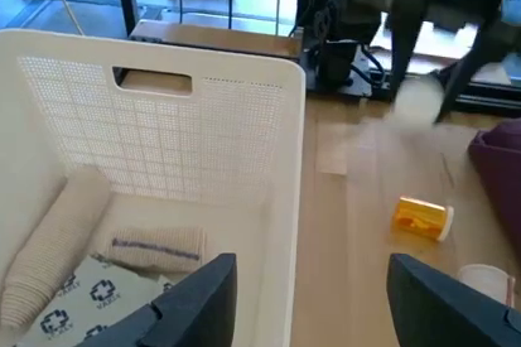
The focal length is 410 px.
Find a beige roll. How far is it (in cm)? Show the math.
Position in the image: (52, 252)
Edges: (3, 326), (103, 176)
Size in pixels = sqrt((103 - 3)^2 + (326 - 176)^2) = 180 px
Real size ≈ 20.1 cm
Depth = focal length * real size / size in pixels = 410 * 20.1 / 180 = 45.8 cm
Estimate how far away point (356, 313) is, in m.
0.469
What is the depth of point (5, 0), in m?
2.782
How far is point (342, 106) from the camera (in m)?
0.715
